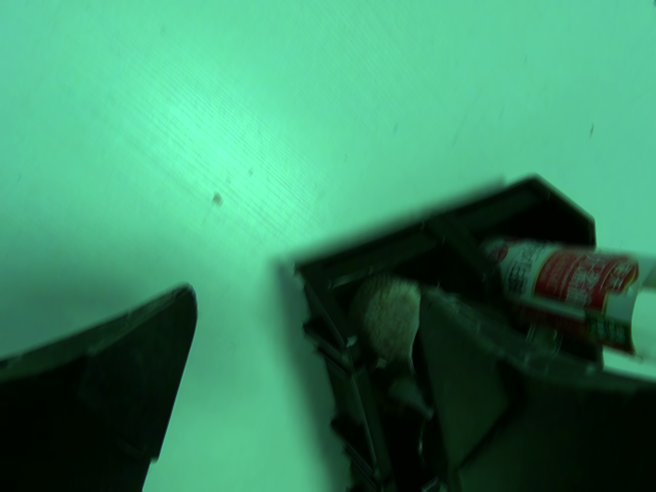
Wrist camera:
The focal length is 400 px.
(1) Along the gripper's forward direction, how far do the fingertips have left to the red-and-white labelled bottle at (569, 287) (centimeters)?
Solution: 6.4
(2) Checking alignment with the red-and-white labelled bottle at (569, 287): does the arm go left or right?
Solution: right
